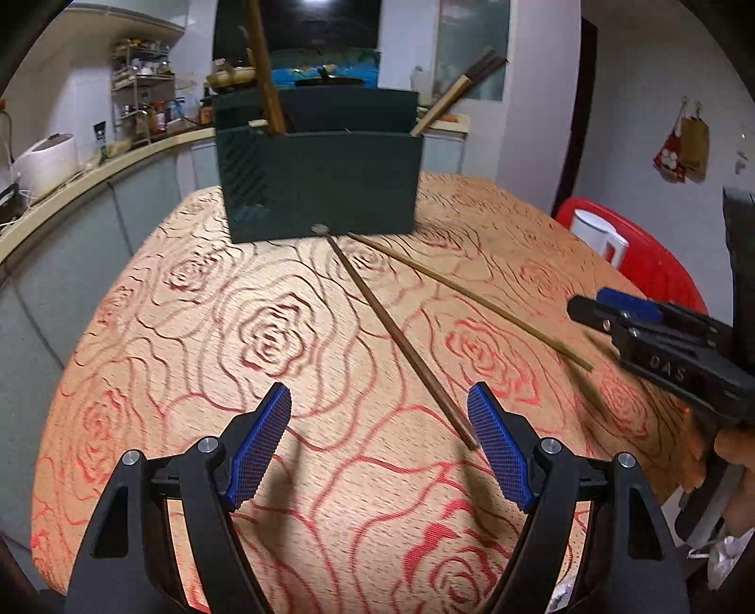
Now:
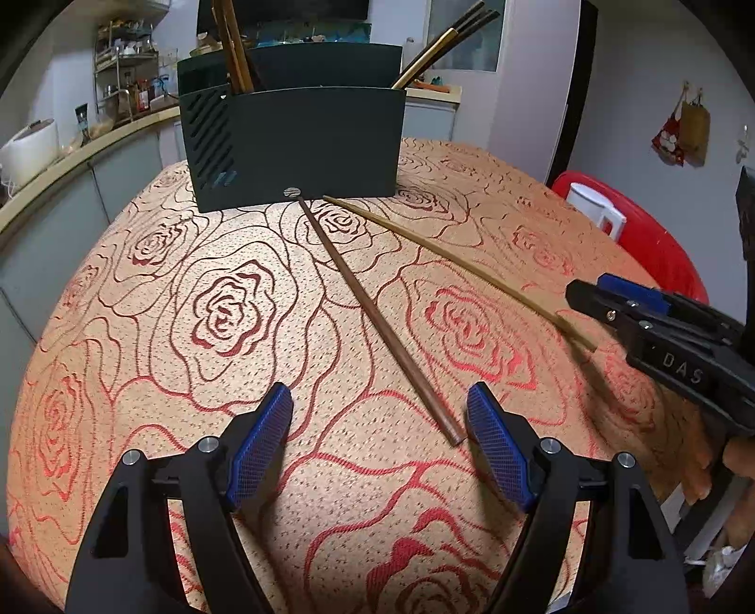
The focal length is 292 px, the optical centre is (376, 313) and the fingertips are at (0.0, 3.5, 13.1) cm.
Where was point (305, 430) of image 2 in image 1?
[350, 438]
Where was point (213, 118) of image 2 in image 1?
[247, 157]
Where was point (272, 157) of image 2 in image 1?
[303, 197]
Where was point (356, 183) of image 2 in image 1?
[377, 220]
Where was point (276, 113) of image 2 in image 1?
[308, 156]
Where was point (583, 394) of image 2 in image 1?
[581, 407]
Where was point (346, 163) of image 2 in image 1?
[370, 203]
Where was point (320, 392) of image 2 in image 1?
[361, 408]
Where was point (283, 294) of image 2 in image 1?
[322, 325]
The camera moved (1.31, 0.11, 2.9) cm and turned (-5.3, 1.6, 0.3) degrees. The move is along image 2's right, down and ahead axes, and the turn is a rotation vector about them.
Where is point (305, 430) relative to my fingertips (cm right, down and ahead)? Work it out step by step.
Same point in image 1: (350, 438)
Lens distortion: too large to triangulate
Depth by eye ≈ 11.4 cm
Right of the camera ≈ -3.0 cm
Down from the camera ≈ 4.9 cm
Offset = (right, down, depth) - fingertips = (-3.0, 4.9, 11.4) - (0.0, 3.5, 13.1) = (-3.0, 1.4, -1.7) cm
Between the fingers? maybe
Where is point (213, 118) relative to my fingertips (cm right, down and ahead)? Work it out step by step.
Same point in image 1: (247, 157)
Lens distortion: too large to triangulate
Depth by eye ≈ 18.2 cm
Right of the camera ≈ -14.3 cm
Down from the camera ≈ -17.0 cm
Offset = (right, down, depth) - fingertips = (-14.3, -17.0, 18.2) - (0.0, 3.5, 13.1) = (-14.3, -20.5, 5.1) cm
Between the fingers? no
